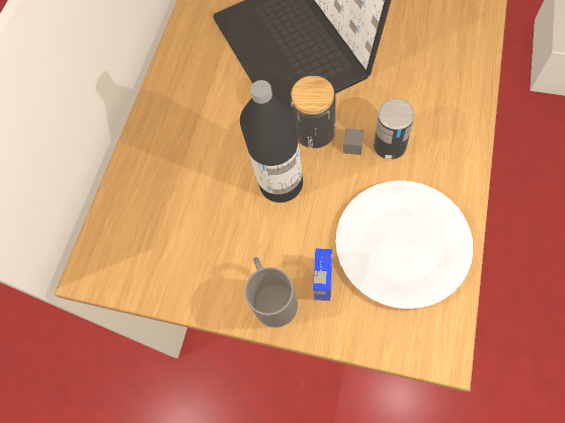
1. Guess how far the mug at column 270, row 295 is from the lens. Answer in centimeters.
93.4 cm
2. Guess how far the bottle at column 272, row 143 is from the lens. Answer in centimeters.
79.8 cm
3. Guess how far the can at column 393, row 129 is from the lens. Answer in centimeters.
91.4 cm
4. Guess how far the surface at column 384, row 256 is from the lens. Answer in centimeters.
94.2 cm
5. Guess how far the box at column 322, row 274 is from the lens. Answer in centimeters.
86.2 cm
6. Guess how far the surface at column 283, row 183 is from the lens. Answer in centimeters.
93.2 cm
